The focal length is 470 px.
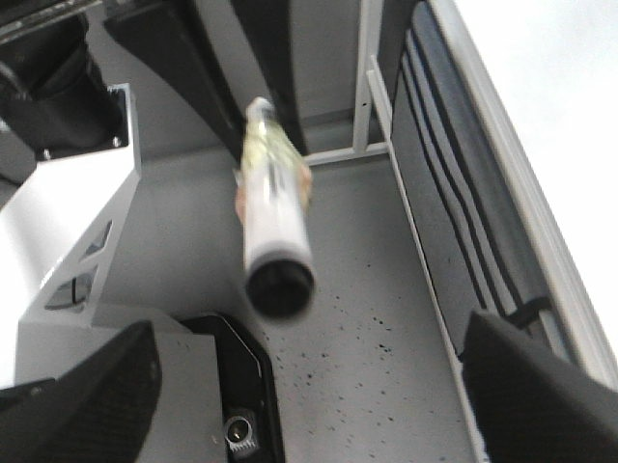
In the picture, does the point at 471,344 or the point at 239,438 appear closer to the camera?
the point at 471,344

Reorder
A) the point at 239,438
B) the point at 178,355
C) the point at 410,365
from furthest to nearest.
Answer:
the point at 410,365 → the point at 239,438 → the point at 178,355

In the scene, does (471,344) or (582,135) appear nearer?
(471,344)

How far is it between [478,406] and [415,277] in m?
1.083

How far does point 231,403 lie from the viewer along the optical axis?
942 mm

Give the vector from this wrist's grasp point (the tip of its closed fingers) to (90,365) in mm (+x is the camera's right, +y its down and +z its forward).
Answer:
(-43, -5, -27)

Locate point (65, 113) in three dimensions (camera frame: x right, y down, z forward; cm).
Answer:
(-22.3, -9.7, 42.9)

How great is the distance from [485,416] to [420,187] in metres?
0.587

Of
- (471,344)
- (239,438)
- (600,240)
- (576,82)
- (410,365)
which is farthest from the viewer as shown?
(410,365)

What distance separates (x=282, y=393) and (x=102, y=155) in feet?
2.476

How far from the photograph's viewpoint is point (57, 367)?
0.527 metres

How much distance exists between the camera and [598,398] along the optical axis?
0.248 feet

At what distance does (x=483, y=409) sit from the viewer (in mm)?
107

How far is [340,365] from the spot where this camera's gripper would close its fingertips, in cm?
101.8

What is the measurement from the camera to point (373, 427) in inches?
40.53

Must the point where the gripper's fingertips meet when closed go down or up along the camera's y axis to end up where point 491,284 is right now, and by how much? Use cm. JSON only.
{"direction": "down", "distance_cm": 3.3}

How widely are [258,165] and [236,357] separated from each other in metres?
0.921

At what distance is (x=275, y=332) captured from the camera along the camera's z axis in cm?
112.9

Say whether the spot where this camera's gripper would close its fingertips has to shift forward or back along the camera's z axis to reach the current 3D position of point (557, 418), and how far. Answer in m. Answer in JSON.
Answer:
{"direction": "back", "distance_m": 0.039}

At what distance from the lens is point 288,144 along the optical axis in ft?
0.488

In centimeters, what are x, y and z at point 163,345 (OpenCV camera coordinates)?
(-23.3, 19.4, 74.2)

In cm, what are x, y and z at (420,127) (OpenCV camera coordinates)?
(14.2, -12.4, 62.6)

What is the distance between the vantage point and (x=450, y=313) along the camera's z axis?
649 millimetres

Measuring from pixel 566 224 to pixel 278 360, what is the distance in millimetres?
883

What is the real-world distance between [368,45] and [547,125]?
2.001 ft

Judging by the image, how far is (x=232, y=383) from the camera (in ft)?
3.147

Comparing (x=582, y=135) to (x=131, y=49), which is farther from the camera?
(x=582, y=135)
